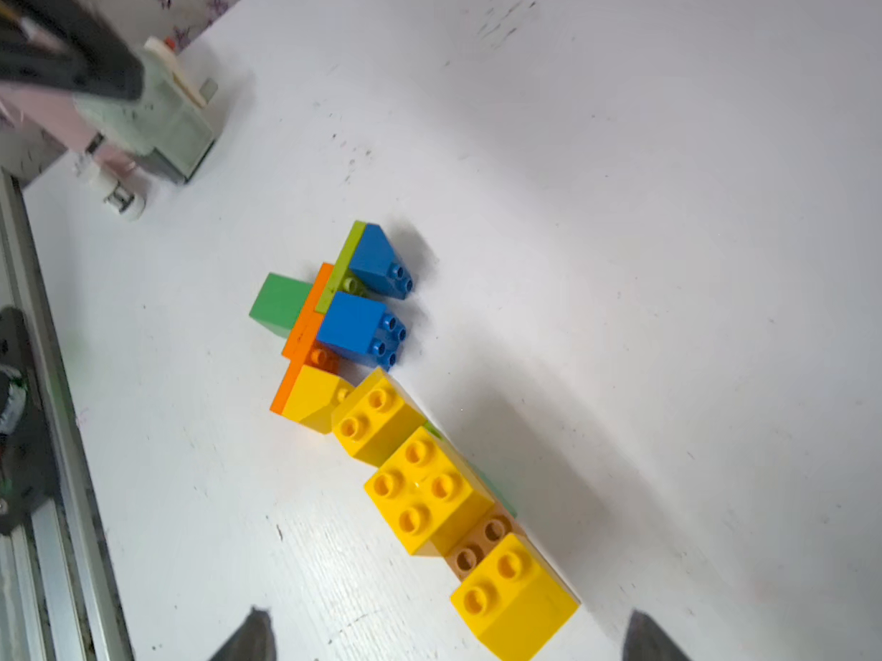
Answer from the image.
need to line the fingers up with the green stem at (345, 266), which way, left or right?
Answer:
Left.
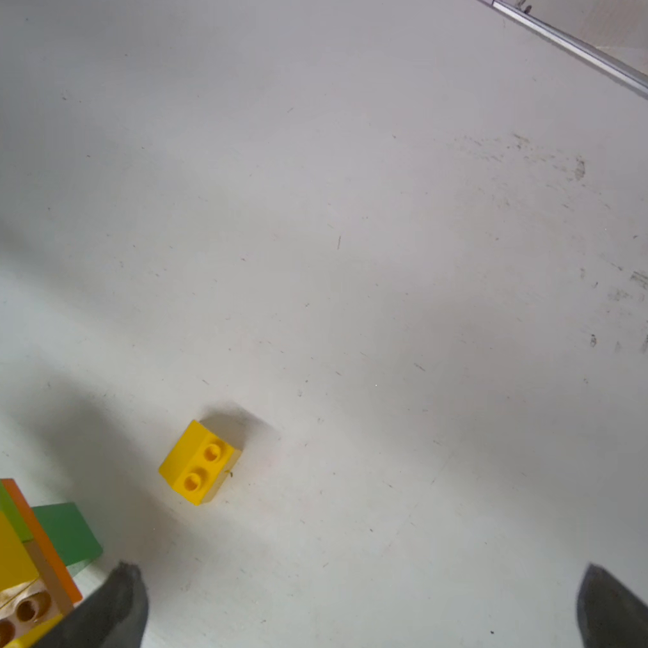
need to line the fingers up with the single yellow brick, which way, left or right?
Answer:
Left.
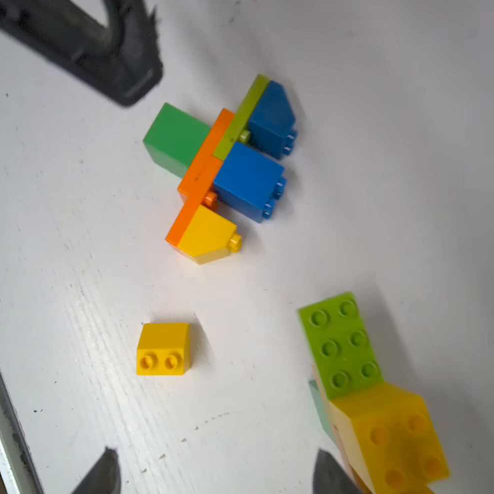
need to line the fingers up with the loose yellow brick, which way, left or right?
Answer:
Left.
